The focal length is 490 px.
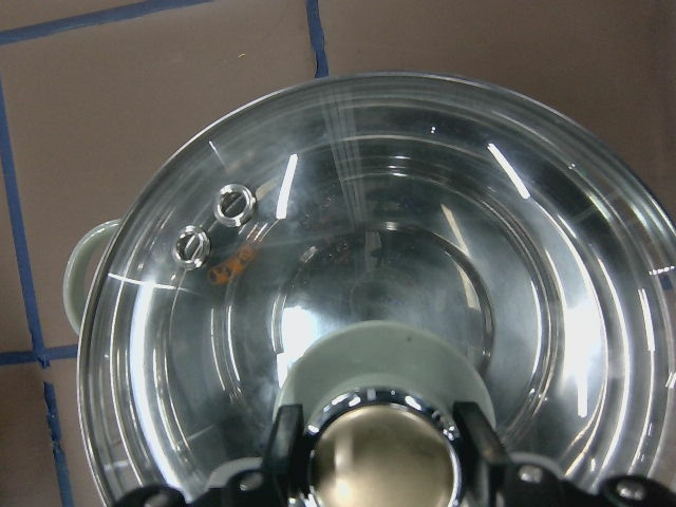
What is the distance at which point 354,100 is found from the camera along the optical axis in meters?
0.21

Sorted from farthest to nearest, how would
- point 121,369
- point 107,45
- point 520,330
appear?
point 107,45 > point 520,330 > point 121,369

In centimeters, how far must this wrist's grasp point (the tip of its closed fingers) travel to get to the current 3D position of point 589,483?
11.5

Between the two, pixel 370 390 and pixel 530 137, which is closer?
pixel 370 390

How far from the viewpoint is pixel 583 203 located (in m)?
0.20

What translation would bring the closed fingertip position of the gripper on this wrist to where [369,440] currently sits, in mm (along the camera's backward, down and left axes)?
(16, -4, 4)

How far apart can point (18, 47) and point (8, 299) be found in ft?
0.62

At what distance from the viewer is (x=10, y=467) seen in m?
0.38

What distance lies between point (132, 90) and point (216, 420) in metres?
0.24

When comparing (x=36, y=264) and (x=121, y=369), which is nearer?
(x=121, y=369)

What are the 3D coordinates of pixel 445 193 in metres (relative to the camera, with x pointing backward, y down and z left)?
(-0.255, -0.030, -0.053)

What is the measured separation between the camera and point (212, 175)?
0.22 metres

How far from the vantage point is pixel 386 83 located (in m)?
0.20

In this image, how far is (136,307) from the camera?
221 millimetres

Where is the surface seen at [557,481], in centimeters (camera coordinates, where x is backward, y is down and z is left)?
(-10.9, 5.2, -4.7)

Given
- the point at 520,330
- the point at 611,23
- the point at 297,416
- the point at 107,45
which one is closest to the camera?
the point at 297,416

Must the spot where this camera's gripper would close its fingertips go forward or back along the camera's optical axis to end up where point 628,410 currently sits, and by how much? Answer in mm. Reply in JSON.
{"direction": "forward", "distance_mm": 47}

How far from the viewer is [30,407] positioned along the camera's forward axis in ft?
1.23

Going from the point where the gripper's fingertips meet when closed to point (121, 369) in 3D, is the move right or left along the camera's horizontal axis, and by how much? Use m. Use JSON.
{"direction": "left", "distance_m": 0.111}

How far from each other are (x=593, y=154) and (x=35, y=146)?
14.55 inches

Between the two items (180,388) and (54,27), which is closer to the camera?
(180,388)

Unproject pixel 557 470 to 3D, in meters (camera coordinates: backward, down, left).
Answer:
(-0.112, 0.051, -0.049)

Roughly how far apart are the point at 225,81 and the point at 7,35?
0.560ft

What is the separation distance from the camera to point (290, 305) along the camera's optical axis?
293mm

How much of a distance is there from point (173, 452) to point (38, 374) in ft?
0.70

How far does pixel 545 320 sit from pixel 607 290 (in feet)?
0.17

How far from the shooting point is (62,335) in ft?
1.21
